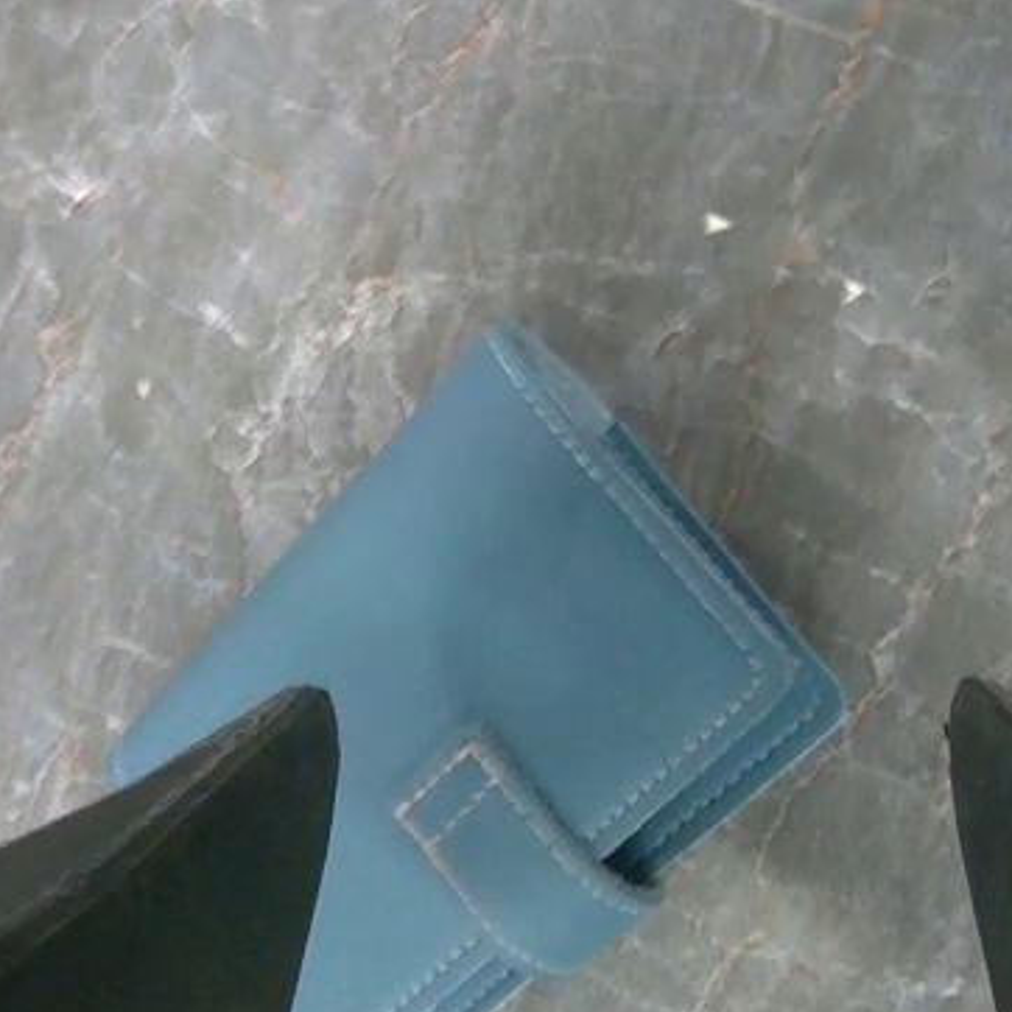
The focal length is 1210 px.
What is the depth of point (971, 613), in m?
0.178
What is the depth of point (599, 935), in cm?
17.9
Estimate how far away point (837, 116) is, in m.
0.181
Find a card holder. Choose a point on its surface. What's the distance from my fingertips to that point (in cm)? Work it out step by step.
Where the fingertips would meet: pixel (641, 689), depth ~ 14.9 cm
Card holder: pixel (566, 672), depth ~ 17.5 cm
Ahead = object depth - fingertip depth = 17.5 - 14.9 = 2.6 cm
Right of the fingertips ~ -1.1 cm
Down from the fingertips ~ 0.1 cm
Straight-line distance = sqrt(ahead**2 + right**2 + down**2) = sqrt(2.6**2 + (-1.1)**2 + 0.1**2) = 2.8 cm
